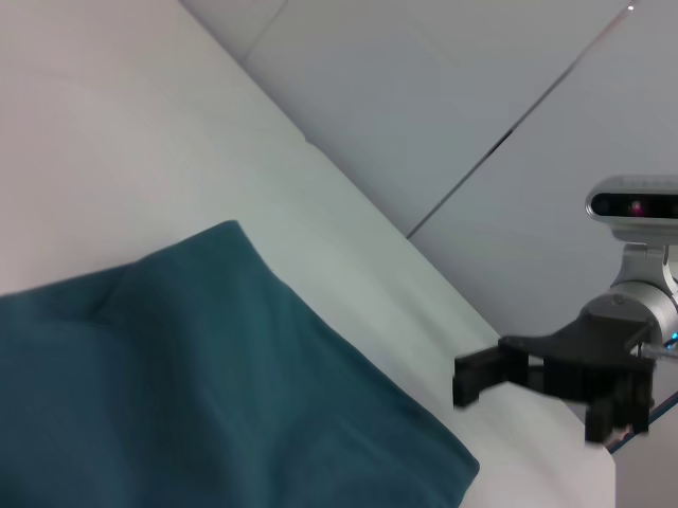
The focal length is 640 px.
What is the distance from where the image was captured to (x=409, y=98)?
927mm

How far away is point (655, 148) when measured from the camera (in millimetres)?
802

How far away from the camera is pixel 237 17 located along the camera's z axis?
3.383 ft

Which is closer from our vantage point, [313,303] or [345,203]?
[313,303]

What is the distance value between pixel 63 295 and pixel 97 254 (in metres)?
0.053

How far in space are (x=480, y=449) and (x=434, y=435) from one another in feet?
0.365

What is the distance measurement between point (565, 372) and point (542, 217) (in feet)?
1.710

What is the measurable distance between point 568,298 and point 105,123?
0.636m

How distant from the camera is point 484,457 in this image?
0.536 metres

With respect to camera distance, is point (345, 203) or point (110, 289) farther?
point (345, 203)

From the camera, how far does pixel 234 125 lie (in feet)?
2.490

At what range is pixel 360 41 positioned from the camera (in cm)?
95.0

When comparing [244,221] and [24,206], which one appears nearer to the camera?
[24,206]

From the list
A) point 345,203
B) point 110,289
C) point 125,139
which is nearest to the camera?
point 110,289

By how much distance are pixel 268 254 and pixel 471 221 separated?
0.452 metres

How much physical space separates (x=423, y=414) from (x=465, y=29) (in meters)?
0.605

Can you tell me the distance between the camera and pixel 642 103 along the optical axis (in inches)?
31.47

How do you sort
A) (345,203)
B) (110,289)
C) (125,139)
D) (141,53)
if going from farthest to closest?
(345,203), (141,53), (125,139), (110,289)

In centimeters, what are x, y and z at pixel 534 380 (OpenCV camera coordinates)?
(12.7, 7.7, 40.7)

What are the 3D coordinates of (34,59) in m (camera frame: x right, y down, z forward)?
(-0.235, -0.157, 0.515)

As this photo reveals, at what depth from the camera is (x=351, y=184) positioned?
0.937 m

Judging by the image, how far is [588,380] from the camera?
380 millimetres

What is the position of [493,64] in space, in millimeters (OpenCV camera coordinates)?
(216, -262, 873)
